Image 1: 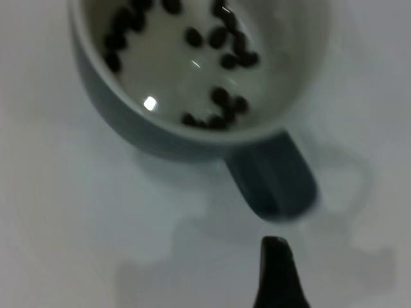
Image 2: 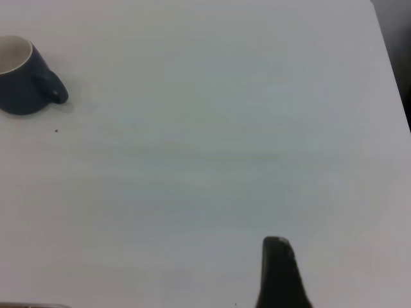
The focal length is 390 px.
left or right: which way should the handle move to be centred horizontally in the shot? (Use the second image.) right
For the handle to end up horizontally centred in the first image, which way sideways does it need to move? left
